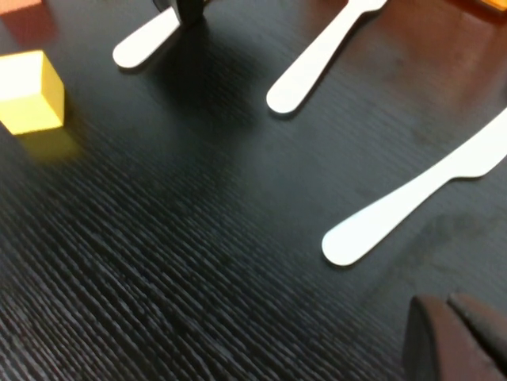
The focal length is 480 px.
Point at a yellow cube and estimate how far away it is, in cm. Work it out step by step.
Position in the image: (32, 93)
Edges: (32, 51), (32, 131)
Apparent span = 131 - 51 = 80 px
Physical span ≈ 5.1 cm
Distance from the camera = focal length * physical span / apparent span = 480 * 5.1 / 80 = 30.6 cm
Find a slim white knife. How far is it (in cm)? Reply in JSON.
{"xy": [356, 236], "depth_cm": 28.0}
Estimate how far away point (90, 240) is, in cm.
28.9
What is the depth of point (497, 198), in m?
0.289
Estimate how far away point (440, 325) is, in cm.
9.7
